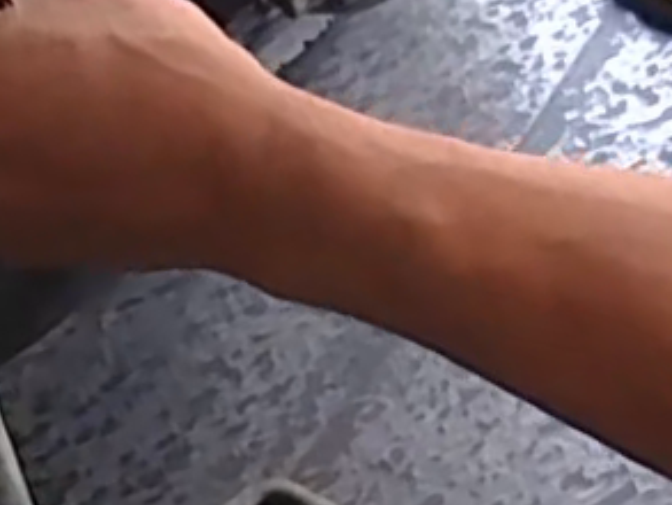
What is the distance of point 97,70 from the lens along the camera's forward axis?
0.334 meters

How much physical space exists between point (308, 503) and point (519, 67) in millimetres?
320

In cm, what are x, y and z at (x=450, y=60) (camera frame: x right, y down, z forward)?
(7.6, -12.8, 85.8)

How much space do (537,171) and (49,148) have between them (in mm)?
122

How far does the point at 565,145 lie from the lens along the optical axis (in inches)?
31.80

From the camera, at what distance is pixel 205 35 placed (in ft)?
1.158

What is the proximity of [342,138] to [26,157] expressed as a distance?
0.254 ft

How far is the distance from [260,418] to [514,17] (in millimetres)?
324

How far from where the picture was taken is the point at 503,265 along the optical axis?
321 mm

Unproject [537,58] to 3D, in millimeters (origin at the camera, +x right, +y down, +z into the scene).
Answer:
(133, -129, 845)

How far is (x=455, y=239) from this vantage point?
324 mm

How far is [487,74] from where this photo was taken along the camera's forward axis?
33.31 inches

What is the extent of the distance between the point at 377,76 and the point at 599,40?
0.151m

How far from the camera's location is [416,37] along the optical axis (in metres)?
0.873

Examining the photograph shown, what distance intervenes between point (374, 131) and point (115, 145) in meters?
0.065

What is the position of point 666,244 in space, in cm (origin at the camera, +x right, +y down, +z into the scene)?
(8.2, -0.2, 31.3)

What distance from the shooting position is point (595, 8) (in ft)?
2.815

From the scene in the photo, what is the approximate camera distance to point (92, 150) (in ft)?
1.097
